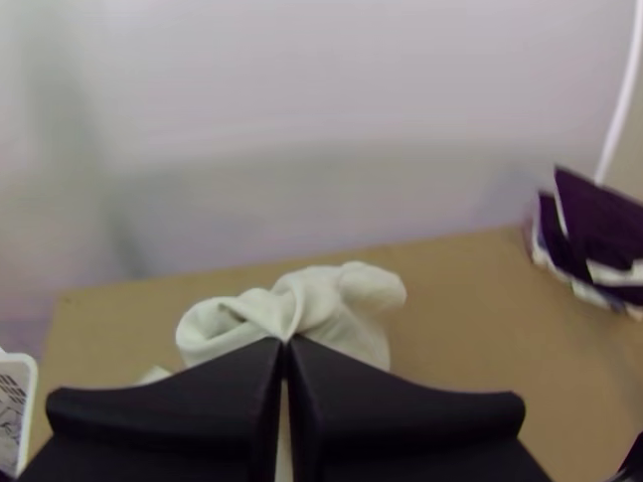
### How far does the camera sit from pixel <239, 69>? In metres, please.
0.444 metres

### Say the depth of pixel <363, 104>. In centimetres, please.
53.7 centimetres

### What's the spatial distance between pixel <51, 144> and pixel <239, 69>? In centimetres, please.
31.9 centimetres

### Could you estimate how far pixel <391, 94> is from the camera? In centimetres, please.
53.7 centimetres

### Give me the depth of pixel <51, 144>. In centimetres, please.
39.7 centimetres

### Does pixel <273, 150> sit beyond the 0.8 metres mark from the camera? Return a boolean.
false

